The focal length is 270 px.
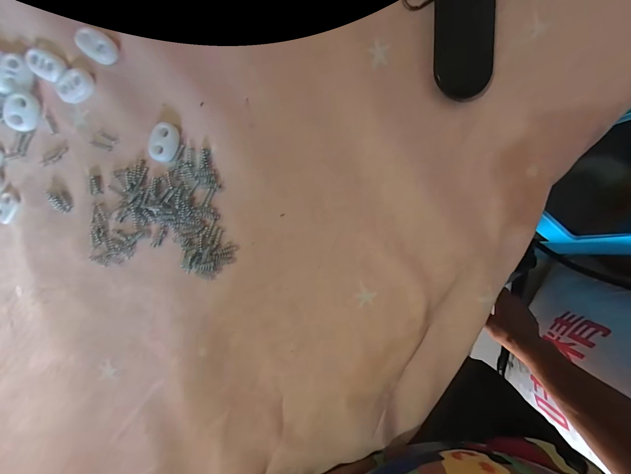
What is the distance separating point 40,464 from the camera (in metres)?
0.176

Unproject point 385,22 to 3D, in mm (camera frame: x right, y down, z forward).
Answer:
(39, -121, 155)

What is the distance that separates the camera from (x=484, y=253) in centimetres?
16.3

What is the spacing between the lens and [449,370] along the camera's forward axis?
0.192 meters

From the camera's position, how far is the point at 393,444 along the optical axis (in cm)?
19.6

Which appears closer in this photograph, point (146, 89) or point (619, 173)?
point (146, 89)

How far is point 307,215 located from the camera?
0.164 meters

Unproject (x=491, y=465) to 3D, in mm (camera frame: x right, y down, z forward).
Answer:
(94, 121, 146)

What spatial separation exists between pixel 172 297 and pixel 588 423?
43.4 centimetres

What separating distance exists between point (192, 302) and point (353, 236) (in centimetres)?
10.5

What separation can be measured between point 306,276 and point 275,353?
5.2 cm

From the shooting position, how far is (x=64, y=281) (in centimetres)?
17.3

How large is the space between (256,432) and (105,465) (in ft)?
0.338

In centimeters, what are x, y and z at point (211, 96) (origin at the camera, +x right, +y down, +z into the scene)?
(-6.1, -8.2, 16.0)

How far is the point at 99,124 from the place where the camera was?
166 millimetres

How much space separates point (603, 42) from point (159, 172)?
0.859 feet

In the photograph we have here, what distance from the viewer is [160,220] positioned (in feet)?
0.541

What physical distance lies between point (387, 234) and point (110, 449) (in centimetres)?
22.0

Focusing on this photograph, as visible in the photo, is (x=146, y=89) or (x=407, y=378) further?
(x=407, y=378)

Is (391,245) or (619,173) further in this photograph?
(619,173)

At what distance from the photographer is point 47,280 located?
17.3 centimetres
